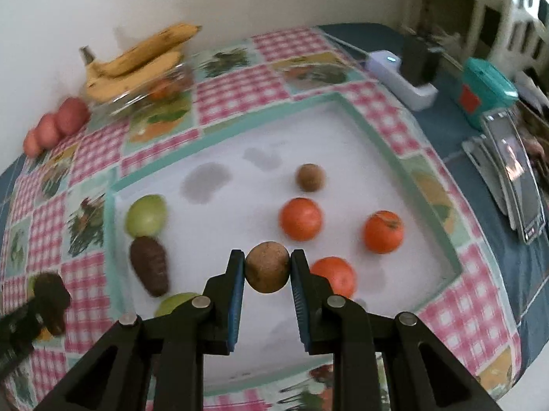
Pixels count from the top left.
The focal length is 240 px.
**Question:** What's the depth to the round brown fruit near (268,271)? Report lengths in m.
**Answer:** 0.111

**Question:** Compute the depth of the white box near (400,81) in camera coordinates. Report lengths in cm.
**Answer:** 26.4

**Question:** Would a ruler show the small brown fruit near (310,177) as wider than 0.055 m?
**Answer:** No.

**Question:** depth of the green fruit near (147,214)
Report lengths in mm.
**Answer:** 209

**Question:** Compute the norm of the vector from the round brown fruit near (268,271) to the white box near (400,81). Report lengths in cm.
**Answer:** 30.9

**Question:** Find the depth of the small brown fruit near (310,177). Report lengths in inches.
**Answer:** 8.3

